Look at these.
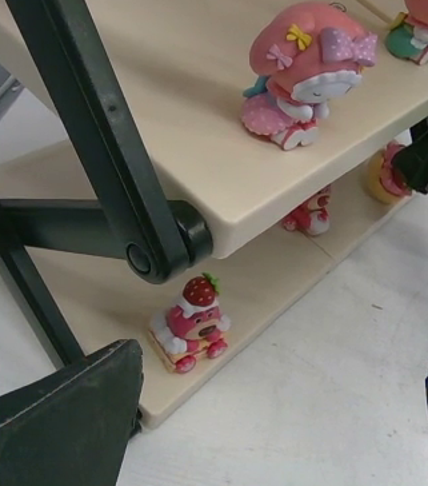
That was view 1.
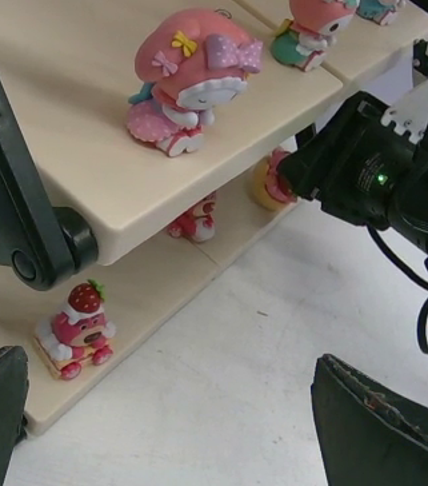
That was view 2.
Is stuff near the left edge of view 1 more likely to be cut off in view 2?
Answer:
Yes
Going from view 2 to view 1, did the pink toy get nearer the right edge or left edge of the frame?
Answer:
Right edge
